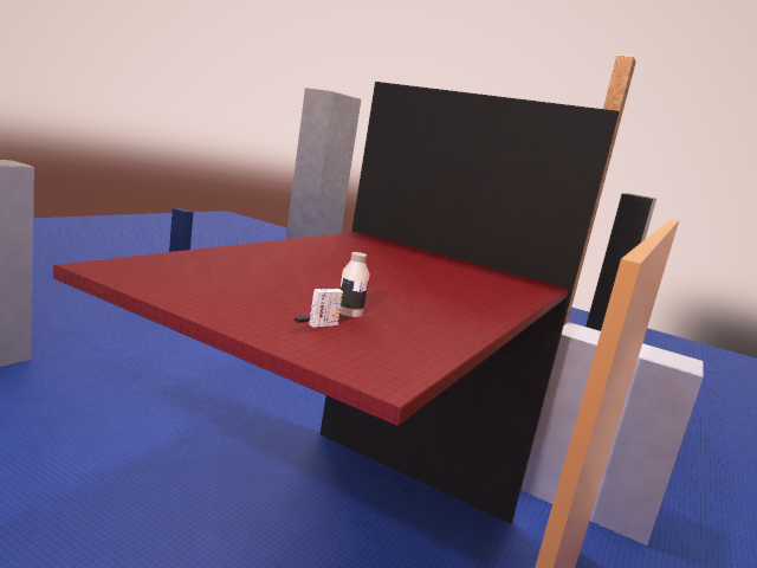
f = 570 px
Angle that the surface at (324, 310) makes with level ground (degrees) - 90 deg
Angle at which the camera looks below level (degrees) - 14 deg
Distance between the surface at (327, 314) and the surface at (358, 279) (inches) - 4 in
